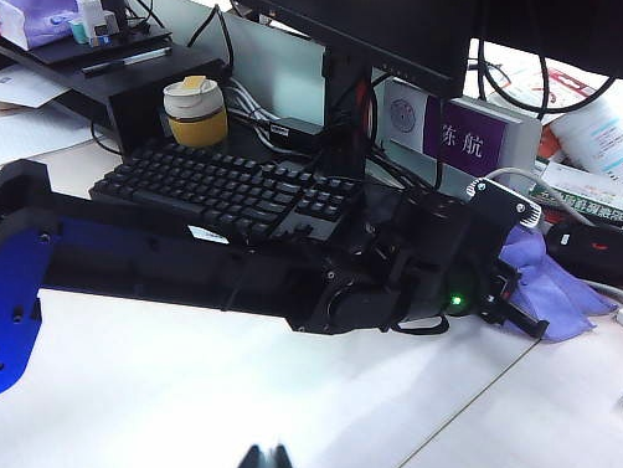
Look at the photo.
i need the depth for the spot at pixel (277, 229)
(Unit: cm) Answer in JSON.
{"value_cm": 66.3}

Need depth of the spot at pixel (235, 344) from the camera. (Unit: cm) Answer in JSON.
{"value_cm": 57.4}

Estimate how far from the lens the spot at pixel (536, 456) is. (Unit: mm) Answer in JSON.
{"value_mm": 460}

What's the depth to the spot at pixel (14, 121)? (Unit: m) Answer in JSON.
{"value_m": 1.022}

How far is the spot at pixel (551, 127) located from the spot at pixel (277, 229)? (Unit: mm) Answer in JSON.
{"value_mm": 356}

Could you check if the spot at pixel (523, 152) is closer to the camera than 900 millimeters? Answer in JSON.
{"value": true}

